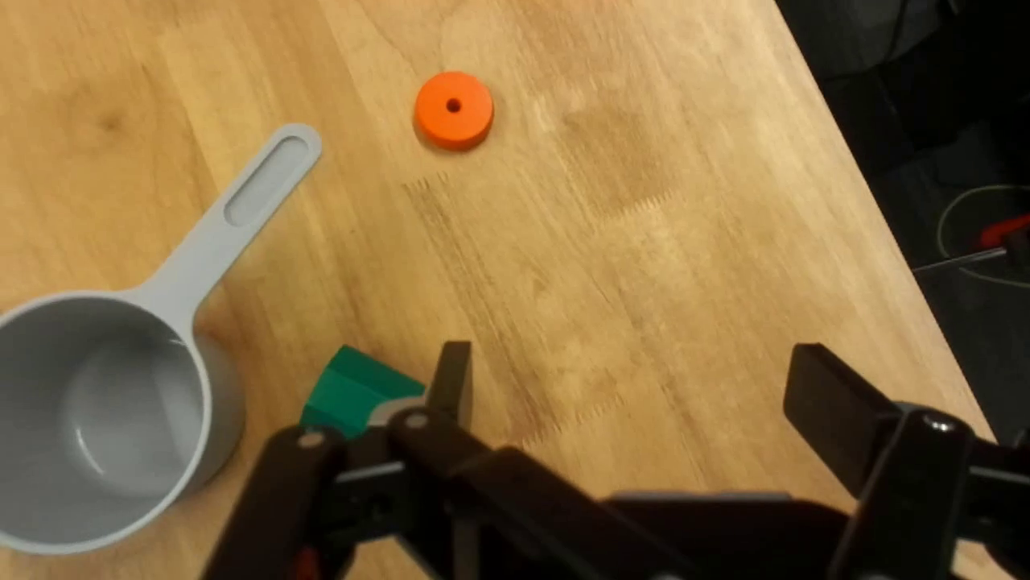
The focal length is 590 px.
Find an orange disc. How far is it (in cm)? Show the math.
Position in the image: (452, 101)
Endpoints: (453, 72), (453, 150)
Apparent size = 150 - 72 = 78 px
True size ≈ 3.8 cm
Distance from the camera = focal length * true size / apparent size = 590 * 3.8 / 78 = 28.7 cm
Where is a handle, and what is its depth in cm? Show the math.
Position in the image: (170, 295)
Endpoints: (158, 314), (296, 124)
Apparent size = sqrt((296 - 158)^2 + (314 - 124)^2) = 235 px
True size ≈ 8.4 cm
Distance from the camera = focal length * true size / apparent size = 590 * 8.4 / 235 = 21.1 cm
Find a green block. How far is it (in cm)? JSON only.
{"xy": [359, 383], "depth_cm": 23.0}
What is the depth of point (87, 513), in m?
0.219
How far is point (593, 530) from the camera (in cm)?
7.8
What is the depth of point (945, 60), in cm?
106.2
